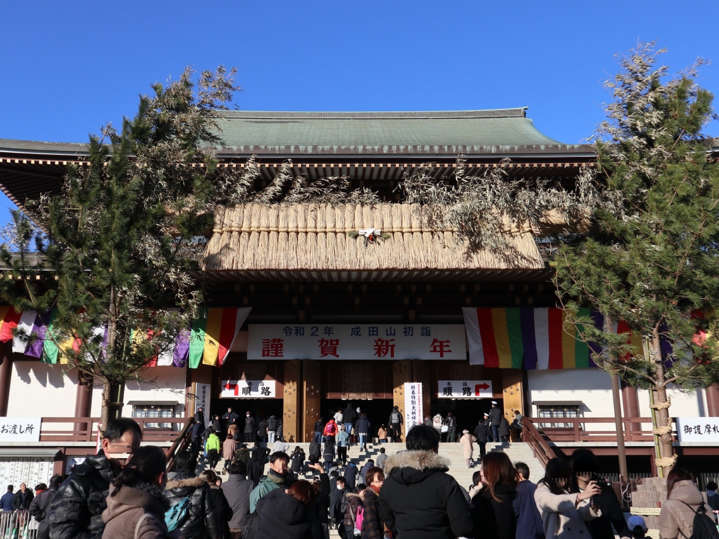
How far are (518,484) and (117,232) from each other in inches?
351

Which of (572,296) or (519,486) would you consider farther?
(572,296)

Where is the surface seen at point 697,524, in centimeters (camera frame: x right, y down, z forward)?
(269, 203, 528)

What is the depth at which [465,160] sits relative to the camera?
56.9 ft

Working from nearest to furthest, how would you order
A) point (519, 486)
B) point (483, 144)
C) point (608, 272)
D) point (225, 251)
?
point (519, 486), point (608, 272), point (225, 251), point (483, 144)

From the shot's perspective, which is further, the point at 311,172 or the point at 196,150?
the point at 311,172

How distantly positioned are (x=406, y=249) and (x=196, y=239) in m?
5.68

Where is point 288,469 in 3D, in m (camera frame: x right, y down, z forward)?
(-0.71, 1.99, 6.58)

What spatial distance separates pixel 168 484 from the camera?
5.10 m

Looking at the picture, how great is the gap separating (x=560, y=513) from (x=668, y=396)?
1248 centimetres

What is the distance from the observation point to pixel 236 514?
715cm

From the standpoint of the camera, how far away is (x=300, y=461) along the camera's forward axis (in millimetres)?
14082

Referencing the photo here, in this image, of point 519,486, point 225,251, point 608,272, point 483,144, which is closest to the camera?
point 519,486

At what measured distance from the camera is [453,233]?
16587 mm

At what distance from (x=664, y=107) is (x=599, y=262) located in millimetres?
3607

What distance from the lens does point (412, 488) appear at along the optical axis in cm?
453

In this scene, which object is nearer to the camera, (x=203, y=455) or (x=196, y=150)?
(x=196, y=150)

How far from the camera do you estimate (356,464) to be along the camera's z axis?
629 inches

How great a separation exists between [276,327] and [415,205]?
5321 millimetres

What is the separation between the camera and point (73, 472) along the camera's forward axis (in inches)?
153

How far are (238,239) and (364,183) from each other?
13.3ft

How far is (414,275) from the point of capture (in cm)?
1677

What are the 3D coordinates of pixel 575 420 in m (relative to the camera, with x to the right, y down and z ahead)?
(5.32, 3.73, 16.34)
